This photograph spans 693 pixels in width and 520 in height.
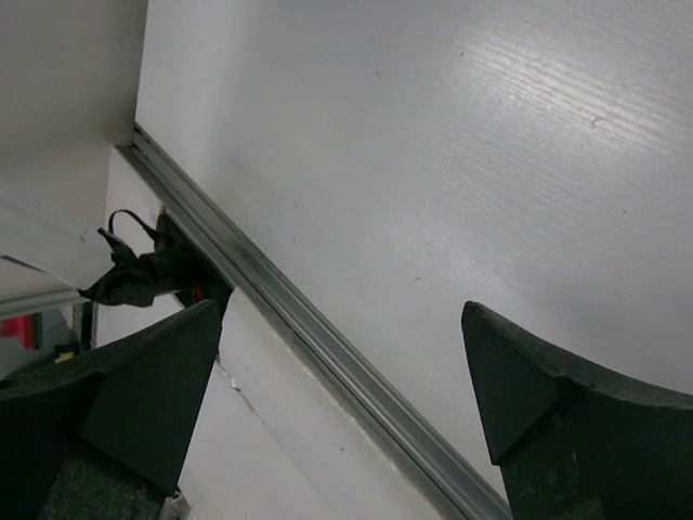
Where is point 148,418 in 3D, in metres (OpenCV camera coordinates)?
(-0.049, 0.038, 0.100)

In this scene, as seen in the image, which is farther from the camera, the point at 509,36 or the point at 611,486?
the point at 509,36

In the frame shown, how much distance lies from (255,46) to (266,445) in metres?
0.496

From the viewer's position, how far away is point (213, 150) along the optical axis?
1.779 ft

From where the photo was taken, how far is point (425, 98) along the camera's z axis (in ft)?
1.102

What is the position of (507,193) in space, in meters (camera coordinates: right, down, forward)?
(0.109, -0.046, 0.305)

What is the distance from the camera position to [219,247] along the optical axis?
57.5 cm

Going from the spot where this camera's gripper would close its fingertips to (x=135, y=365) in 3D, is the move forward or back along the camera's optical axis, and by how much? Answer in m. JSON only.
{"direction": "back", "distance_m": 0.055}

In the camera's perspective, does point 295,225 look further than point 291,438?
No

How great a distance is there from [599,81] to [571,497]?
10.23 inches

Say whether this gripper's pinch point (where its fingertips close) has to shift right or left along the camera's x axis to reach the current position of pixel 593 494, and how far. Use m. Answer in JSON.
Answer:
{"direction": "right", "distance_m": 0.045}

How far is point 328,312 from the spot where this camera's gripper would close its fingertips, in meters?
0.304

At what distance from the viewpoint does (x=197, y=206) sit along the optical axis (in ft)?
1.946

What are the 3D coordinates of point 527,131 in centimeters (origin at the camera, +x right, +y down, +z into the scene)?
(11.7, -8.6, 28.9)

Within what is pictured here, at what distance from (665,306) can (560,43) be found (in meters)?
0.175

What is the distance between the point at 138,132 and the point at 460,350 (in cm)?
63.9

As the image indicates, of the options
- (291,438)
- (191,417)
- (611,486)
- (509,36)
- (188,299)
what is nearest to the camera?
(611,486)

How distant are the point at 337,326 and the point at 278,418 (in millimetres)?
178

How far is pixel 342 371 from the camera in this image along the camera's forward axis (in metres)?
0.452

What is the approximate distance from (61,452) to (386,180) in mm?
327

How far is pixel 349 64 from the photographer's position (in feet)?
1.244

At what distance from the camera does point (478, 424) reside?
0.351 metres

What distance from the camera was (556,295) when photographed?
294 millimetres

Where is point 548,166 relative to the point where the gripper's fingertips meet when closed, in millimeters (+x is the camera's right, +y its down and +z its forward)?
(135, -80, 135)

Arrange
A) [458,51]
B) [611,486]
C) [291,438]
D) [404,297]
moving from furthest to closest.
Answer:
[291,438] → [404,297] → [458,51] → [611,486]

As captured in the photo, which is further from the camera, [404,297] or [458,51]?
[404,297]

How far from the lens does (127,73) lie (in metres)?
0.668
